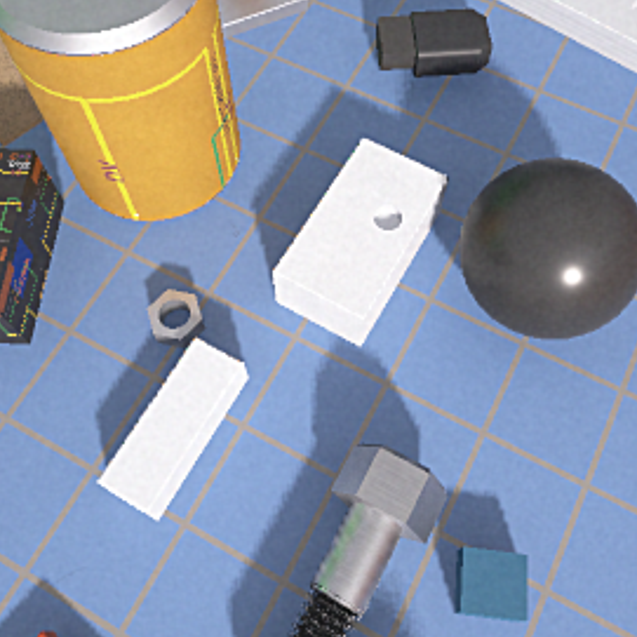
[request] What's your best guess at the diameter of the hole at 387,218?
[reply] 1 centimetre
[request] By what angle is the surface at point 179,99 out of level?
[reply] 90 degrees
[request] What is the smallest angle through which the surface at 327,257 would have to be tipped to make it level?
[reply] 0 degrees
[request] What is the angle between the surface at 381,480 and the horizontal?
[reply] 1 degree
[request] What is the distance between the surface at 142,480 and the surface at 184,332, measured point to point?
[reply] 6 centimetres
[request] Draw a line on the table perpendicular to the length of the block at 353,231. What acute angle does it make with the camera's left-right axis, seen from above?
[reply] 31 degrees
